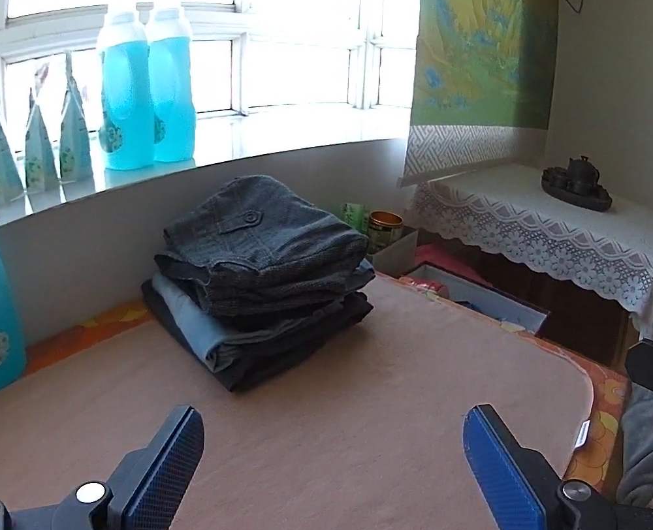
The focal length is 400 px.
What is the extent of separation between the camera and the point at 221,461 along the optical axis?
320 mm

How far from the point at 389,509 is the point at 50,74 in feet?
2.400

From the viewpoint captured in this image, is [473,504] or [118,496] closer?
[118,496]

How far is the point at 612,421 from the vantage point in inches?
13.99

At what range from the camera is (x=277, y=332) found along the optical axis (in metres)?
0.439

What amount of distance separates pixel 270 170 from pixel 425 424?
1.669ft

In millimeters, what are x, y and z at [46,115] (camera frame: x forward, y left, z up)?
(507, 454, 257)

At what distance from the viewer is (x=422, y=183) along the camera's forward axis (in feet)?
3.362

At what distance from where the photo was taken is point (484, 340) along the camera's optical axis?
1.665ft

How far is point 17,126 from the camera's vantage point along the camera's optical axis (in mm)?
890

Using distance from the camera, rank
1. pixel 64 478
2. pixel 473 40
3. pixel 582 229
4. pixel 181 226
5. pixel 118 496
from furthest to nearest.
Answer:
pixel 473 40, pixel 582 229, pixel 181 226, pixel 64 478, pixel 118 496

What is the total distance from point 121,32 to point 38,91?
165 mm

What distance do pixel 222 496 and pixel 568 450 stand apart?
0.340 m

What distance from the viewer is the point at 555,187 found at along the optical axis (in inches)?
40.67

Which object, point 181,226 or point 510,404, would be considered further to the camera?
point 181,226

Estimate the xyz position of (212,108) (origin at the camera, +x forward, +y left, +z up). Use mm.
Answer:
(1429, 437, 613)

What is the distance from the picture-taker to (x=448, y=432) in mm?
360

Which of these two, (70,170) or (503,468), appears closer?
(503,468)

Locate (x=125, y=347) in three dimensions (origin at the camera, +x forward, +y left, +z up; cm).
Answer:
(46.4, 26.1, -10.2)

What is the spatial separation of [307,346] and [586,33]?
7.107 feet

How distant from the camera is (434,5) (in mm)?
822

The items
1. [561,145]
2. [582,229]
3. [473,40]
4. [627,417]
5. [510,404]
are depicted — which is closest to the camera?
[510,404]

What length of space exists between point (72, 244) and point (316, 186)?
481mm
